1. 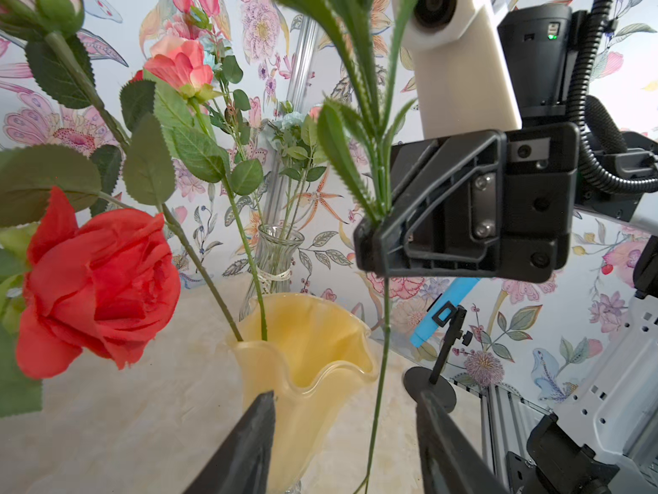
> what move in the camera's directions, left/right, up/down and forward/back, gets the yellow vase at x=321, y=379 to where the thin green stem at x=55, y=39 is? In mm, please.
135 mm left; 201 mm up; 73 mm back
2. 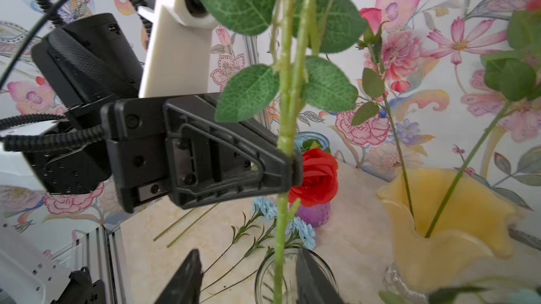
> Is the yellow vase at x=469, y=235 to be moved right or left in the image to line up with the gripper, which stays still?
left
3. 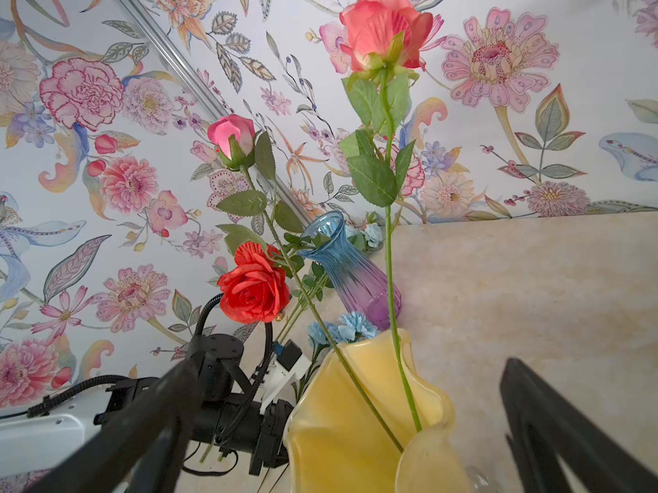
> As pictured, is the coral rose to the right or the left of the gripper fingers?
left
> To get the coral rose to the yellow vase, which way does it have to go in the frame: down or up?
down
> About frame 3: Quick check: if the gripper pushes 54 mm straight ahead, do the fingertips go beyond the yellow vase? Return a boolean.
false
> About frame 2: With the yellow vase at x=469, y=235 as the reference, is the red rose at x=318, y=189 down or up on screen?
up
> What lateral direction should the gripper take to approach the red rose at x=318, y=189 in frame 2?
right
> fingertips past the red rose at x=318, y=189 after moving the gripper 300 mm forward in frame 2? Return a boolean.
true
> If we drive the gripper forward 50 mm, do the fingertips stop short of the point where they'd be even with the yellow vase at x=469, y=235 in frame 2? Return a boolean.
true
